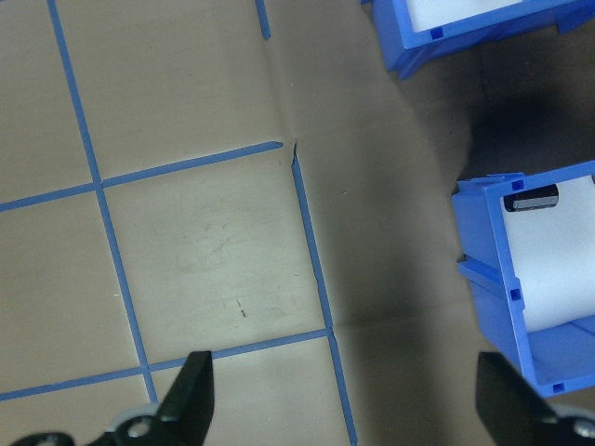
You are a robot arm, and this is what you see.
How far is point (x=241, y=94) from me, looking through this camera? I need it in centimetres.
It's about 50.2 cm away.

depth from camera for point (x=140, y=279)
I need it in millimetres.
I'd say 529 mm.

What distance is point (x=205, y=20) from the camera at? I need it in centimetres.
It's roughly 49.4 cm from the lens.

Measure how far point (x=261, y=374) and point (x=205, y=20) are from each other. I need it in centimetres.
Around 42.9 cm, point to point.

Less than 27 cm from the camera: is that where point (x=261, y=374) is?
No.

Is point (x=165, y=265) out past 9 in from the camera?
Yes.

